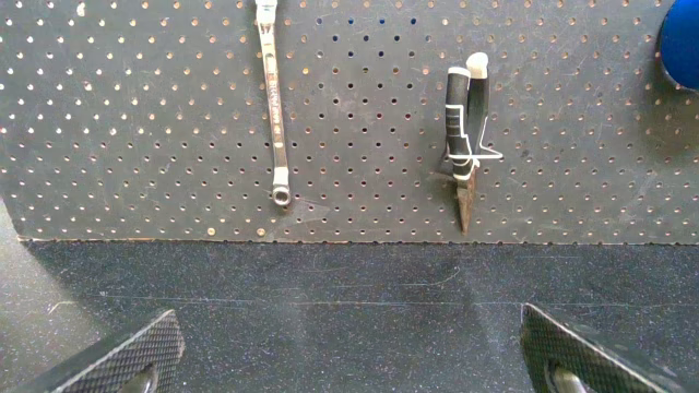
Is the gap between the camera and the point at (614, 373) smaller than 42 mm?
no
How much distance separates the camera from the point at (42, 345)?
Around 266 mm.
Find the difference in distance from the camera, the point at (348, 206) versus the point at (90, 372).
Something like 284 mm.
